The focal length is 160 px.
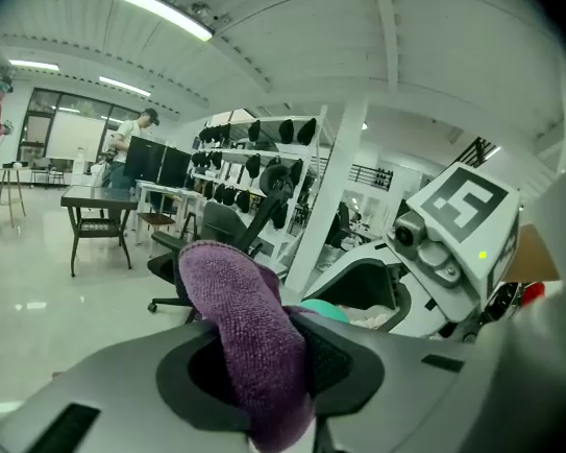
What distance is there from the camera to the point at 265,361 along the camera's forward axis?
0.200 ft

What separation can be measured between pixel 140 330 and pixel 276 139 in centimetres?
259.1

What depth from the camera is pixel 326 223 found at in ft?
5.944

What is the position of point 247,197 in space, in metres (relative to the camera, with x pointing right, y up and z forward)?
(-0.382, 0.315, 1.676)

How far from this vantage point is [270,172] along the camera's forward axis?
70.8cm

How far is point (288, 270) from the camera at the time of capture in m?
2.050

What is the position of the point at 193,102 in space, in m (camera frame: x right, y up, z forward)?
(-1.976, 2.894, 2.783)

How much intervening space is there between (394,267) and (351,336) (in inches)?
4.00

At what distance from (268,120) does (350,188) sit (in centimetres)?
623.5

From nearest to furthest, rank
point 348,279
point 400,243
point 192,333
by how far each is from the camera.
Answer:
point 192,333, point 400,243, point 348,279

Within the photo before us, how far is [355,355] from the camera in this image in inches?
2.49

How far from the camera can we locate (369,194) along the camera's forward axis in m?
6.568

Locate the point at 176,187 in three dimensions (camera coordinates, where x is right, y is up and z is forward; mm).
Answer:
(-1371, 530, 1768)

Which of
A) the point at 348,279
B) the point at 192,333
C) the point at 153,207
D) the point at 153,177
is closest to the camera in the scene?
the point at 192,333

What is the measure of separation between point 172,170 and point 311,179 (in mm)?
1660

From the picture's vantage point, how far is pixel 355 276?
16.6 cm

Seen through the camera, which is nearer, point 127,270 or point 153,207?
point 127,270

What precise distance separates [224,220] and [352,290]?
114.2cm

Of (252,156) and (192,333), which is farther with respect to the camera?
(252,156)

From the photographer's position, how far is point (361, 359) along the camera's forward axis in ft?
0.202

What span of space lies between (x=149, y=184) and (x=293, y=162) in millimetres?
1637

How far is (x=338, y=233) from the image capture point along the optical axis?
199.6 cm
